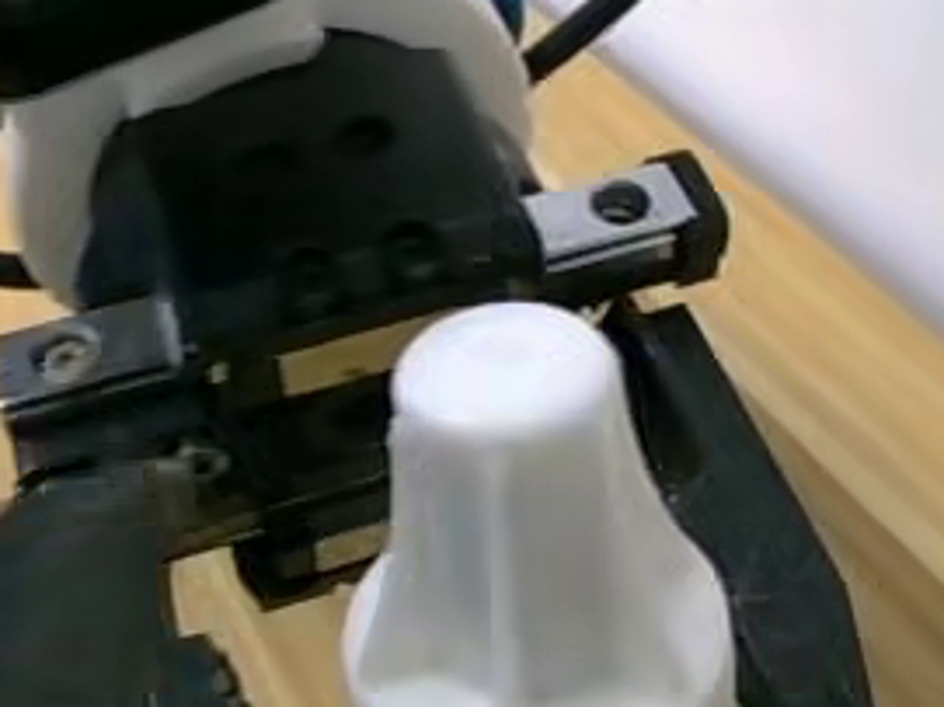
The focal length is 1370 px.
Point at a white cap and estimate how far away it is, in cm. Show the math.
Pixel: (541, 628)
Endpoints: (345, 669), (724, 590)
Apparent span = √((724 - 345)² + (669 - 590)²) = 387 px
Actual span ≈ 2.5 cm
Depth = focal length × actual span / apparent span = 1370 × 2.5 / 387 = 8.9 cm
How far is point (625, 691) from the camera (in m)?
0.086
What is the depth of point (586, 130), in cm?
43.4
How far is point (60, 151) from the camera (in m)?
0.152
